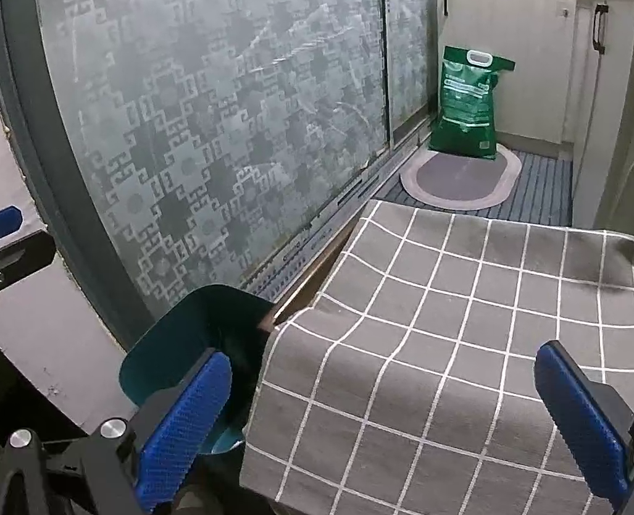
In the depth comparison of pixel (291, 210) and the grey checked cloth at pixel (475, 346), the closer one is the grey checked cloth at pixel (475, 346).
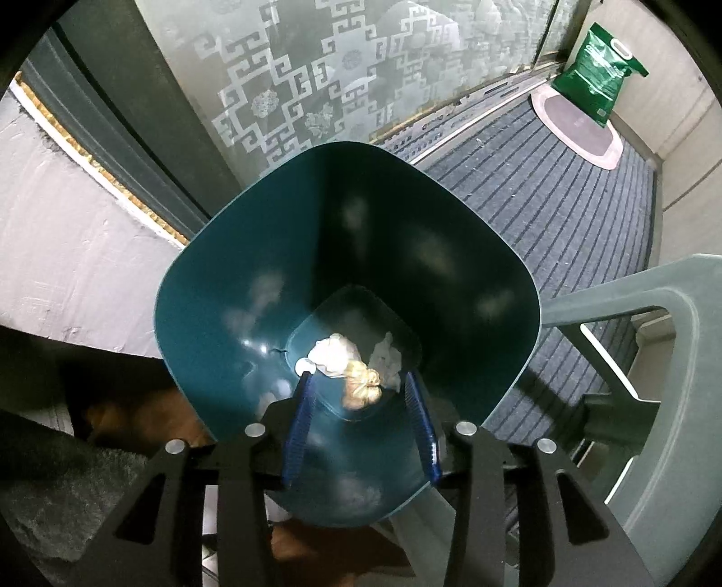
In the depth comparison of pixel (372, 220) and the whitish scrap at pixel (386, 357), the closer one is pixel (372, 220).
